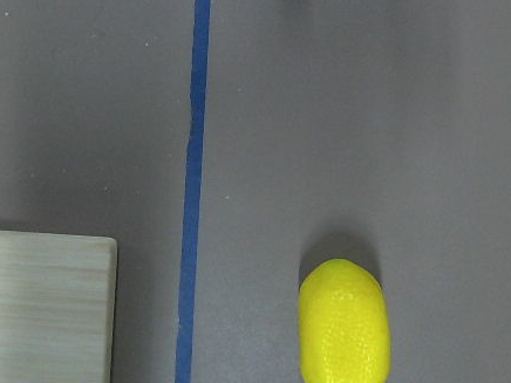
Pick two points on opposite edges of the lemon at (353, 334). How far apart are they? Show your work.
Physical size ≈ 5.1 cm
Opposite edges: (300, 334), (389, 334)
Size in the image = 389 - 300 = 89 px
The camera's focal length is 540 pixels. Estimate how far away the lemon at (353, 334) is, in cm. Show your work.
Depth = focal length · physical size / size in the image = 540 · 5.1 / 89 = 30.9 cm
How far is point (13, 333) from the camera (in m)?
0.334
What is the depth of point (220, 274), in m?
0.346
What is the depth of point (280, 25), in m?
0.348
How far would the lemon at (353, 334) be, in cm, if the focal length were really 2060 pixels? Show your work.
Depth = focal length · physical size / size in the image = 2060 · 5.1 / 89 = 118.0 cm
